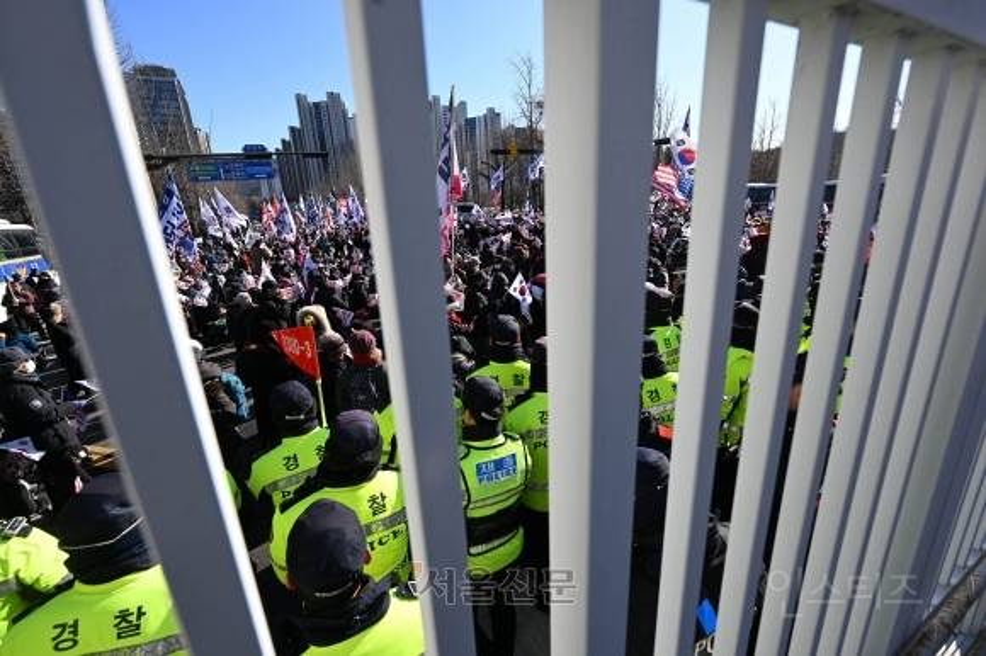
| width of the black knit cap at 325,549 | 0.2 meters |
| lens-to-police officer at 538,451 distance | 2.8 meters |
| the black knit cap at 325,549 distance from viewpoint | 1.7 meters |
